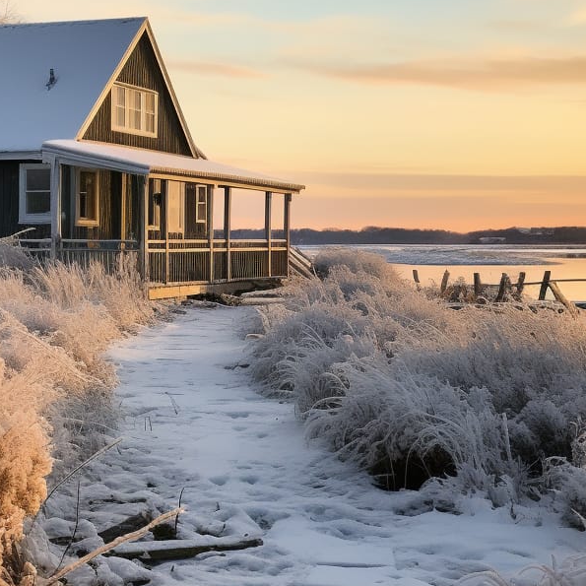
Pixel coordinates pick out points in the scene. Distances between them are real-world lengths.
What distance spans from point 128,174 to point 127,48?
3.17m

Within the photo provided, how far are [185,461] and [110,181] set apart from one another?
1961cm

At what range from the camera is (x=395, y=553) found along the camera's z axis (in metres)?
4.99

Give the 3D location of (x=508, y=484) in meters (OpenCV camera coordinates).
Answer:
(1.22, 1.09, 5.80)

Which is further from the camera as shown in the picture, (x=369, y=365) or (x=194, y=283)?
(x=194, y=283)

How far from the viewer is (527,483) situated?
238 inches

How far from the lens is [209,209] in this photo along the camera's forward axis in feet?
89.4

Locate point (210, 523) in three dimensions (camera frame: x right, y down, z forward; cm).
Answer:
(-44, 123, 531)

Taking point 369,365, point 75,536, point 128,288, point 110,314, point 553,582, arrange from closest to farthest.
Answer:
point 553,582, point 75,536, point 369,365, point 110,314, point 128,288

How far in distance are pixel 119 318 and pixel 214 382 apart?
4669 millimetres

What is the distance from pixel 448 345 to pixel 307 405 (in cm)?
117

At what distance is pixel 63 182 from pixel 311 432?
17.7 meters

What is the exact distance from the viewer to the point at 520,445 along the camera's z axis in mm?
6342

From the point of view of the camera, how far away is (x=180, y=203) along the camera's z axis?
28121 mm

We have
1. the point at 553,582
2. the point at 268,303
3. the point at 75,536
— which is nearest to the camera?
the point at 553,582

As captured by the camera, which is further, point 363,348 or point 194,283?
point 194,283

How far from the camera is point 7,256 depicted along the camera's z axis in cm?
1745

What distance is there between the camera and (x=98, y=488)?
5.59m

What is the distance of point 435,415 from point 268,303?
15.1m

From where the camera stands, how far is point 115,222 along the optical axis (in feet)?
84.1

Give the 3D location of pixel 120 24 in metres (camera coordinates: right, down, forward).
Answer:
(-4.40, -6.85, 25.82)

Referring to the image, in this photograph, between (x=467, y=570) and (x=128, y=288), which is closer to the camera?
(x=467, y=570)

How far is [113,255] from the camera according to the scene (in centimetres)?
2070
